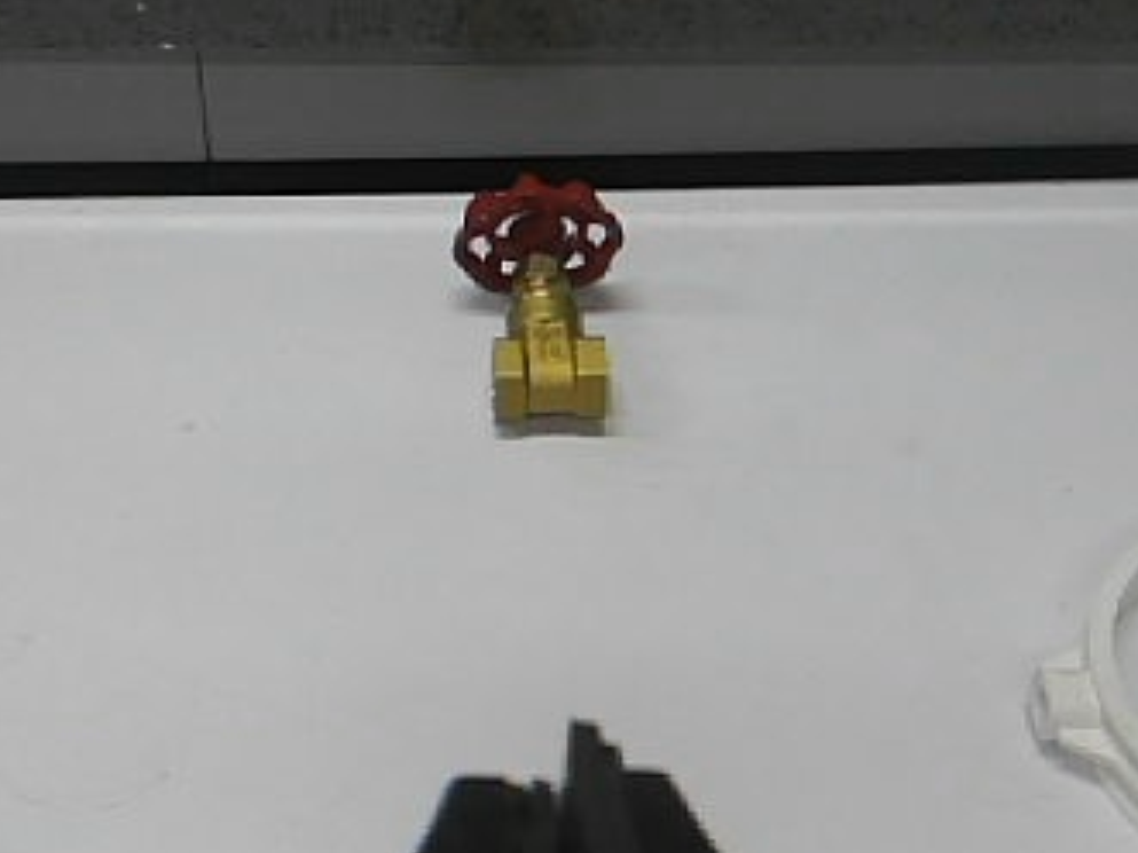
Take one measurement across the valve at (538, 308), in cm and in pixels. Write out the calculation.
True size ≈ 7.2 cm
Edge pixels: (538, 180), (538, 414)
Size in the image = 414 - 180 = 234 px
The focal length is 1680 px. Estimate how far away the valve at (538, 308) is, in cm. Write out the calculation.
Depth = focal length × true size / size in the image = 1680 × 7.2 / 234 = 51.7 cm
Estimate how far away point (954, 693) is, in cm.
43.2
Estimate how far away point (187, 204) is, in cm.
57.4
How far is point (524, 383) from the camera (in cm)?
48.4
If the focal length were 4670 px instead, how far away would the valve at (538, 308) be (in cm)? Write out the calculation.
Depth = focal length × true size / size in the image = 4670 × 7.2 / 234 = 143.7 cm
